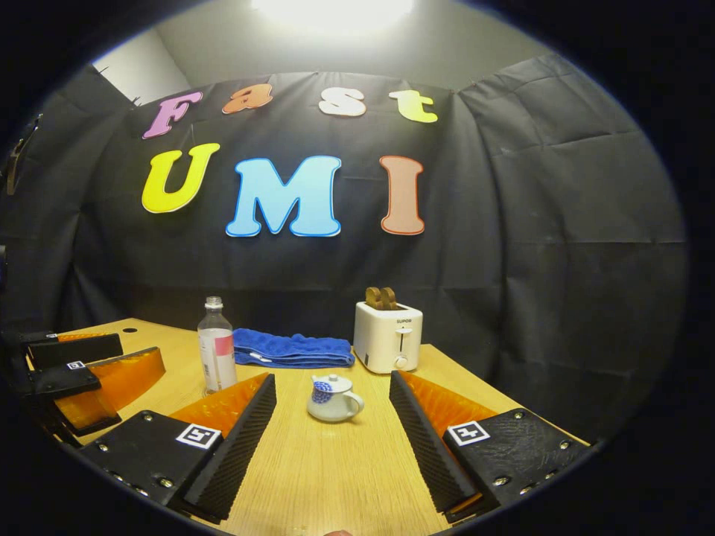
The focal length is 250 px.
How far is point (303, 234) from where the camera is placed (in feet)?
2.202

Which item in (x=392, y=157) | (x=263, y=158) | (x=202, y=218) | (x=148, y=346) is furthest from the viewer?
(x=392, y=157)

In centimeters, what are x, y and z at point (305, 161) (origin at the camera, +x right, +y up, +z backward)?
(-15.9, 39.8, -69.4)

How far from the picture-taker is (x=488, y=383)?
58.6 centimetres

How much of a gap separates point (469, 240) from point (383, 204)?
32.4 centimetres

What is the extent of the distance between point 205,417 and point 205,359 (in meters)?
0.293

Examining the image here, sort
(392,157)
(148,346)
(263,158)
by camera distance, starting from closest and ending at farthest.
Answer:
(148,346) → (263,158) → (392,157)

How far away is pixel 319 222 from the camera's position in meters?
0.682

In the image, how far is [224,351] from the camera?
12.07 inches

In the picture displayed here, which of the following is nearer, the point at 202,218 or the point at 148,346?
the point at 148,346

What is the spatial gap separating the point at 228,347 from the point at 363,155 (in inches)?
29.93

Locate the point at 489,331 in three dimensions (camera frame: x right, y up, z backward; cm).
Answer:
(42.1, -21.9, -64.3)

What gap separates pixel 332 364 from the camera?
52.0 cm

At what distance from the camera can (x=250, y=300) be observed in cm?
64.5

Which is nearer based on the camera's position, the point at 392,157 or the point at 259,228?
the point at 259,228

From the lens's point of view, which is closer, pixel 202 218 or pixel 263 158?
pixel 202 218

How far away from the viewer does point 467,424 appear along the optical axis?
7.1cm

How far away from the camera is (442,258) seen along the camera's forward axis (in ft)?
2.534

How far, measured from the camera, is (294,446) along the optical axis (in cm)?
22.2

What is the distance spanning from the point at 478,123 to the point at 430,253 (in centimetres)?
72.9

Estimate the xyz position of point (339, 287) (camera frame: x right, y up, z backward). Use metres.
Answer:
(-0.051, -0.066, -0.698)

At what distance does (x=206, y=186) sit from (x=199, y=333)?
0.585m

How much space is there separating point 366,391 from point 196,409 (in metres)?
0.396
